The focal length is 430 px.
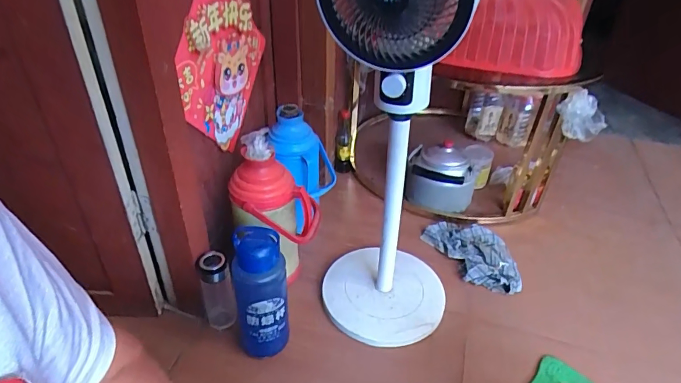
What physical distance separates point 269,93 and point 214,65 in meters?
0.325

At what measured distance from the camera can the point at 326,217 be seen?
1.258m

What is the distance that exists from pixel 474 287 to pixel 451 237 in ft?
0.577

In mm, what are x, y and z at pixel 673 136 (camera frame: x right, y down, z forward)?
(1432, -237, 1864)

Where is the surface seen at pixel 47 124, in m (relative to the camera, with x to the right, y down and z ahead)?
(-0.477, -0.109, 0.704)

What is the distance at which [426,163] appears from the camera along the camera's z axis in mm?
1337

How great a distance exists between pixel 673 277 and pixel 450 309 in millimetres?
663

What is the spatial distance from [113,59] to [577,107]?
1057 mm

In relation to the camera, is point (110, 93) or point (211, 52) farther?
point (211, 52)

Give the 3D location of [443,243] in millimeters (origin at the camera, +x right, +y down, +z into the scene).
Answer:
(298, 148, 1245)

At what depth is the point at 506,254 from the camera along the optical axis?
47.65 inches

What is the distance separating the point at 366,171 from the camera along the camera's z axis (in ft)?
4.879

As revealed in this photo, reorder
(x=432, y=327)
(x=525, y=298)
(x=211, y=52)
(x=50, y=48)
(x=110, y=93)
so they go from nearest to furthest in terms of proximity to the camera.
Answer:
(x=50, y=48)
(x=110, y=93)
(x=211, y=52)
(x=432, y=327)
(x=525, y=298)

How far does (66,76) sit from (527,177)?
3.817ft

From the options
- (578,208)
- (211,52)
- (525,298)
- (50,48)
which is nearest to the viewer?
(50,48)

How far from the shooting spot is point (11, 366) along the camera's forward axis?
0.217 m

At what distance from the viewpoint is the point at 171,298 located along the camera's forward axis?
39.56 inches

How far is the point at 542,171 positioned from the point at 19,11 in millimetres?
1291

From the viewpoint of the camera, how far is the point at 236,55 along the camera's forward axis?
3.166 feet

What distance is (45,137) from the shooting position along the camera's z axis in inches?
28.37

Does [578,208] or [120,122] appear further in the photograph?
[578,208]

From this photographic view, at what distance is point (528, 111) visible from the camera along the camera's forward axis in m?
1.665
